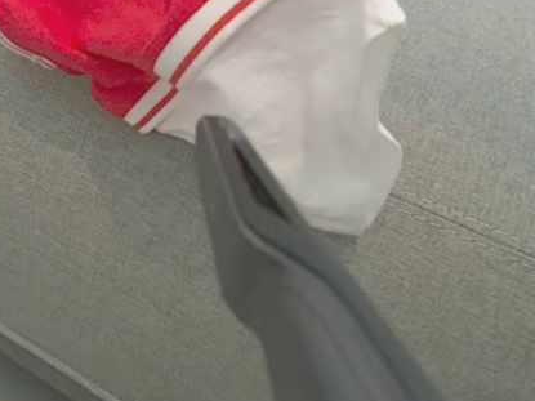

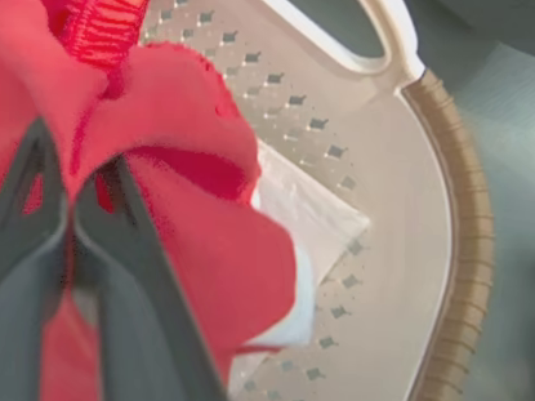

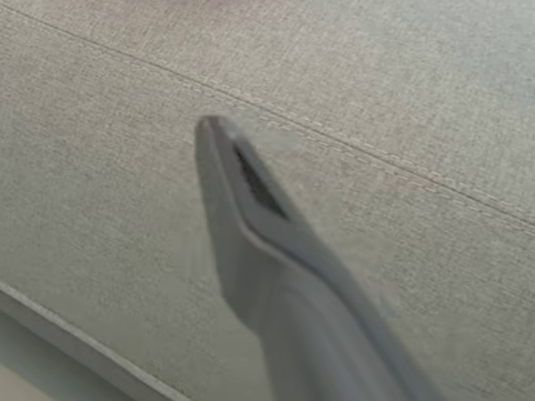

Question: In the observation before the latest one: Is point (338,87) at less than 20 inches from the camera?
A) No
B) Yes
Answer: B) Yes

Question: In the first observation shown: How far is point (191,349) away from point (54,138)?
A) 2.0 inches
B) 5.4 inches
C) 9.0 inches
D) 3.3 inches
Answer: B) 5.4 inches

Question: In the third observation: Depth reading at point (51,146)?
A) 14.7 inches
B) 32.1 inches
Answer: A) 14.7 inches

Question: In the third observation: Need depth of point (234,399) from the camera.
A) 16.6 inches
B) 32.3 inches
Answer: A) 16.6 inches

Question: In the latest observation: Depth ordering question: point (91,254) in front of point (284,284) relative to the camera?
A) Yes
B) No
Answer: B) No

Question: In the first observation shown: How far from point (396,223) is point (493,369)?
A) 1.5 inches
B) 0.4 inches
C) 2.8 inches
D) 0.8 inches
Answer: C) 2.8 inches

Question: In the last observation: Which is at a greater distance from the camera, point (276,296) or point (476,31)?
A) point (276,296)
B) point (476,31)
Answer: B) point (476,31)

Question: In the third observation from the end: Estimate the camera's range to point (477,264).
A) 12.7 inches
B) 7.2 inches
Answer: A) 12.7 inches

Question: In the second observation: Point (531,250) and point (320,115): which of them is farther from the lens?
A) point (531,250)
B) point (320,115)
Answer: A) point (531,250)

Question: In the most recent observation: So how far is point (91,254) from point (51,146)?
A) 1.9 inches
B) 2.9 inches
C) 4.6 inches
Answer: B) 2.9 inches

